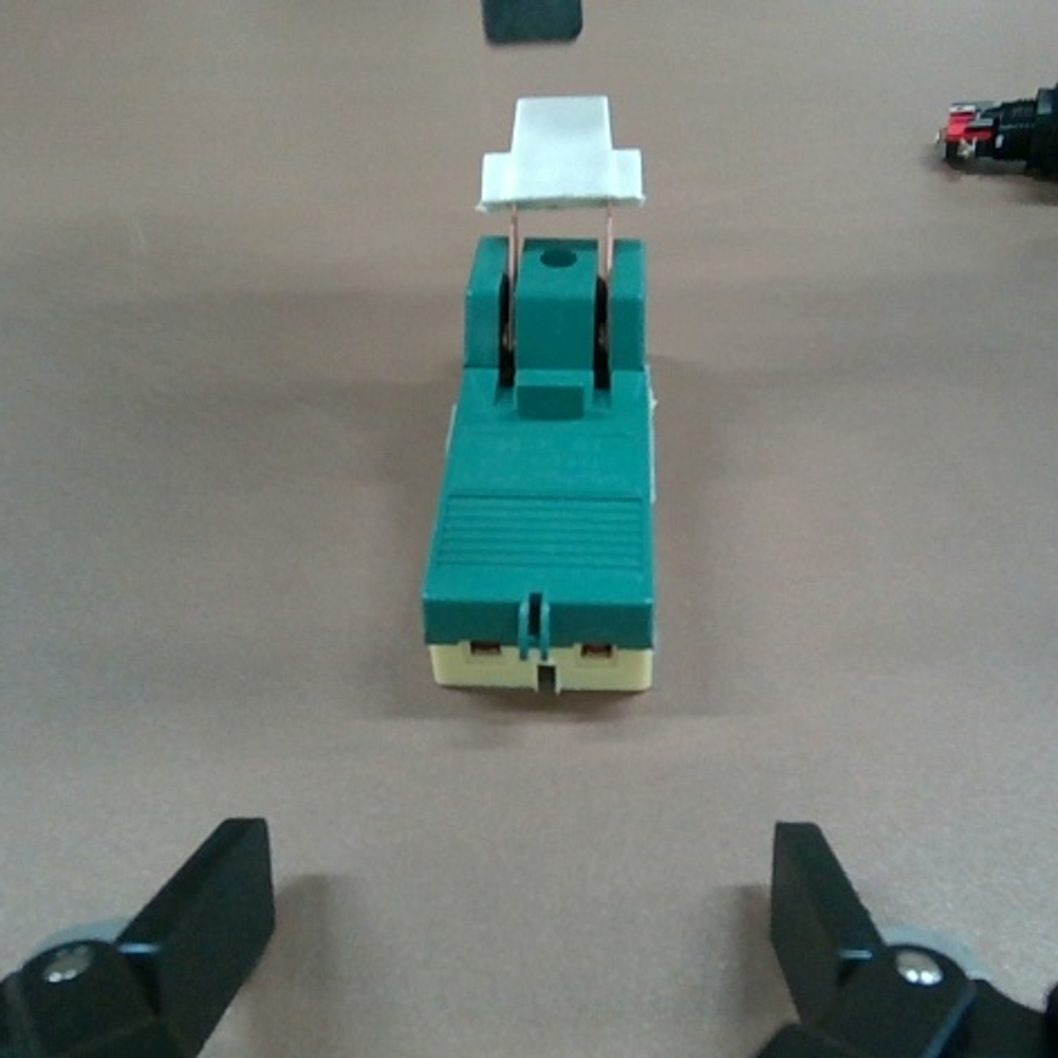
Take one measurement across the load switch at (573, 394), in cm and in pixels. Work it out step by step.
Actual size: about 4.4 cm
Edge pixels: (458, 394), (653, 394)
Apparent size = 653 - 458 = 195 px
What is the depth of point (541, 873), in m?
0.152
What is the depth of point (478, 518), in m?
0.171
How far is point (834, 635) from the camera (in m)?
0.187
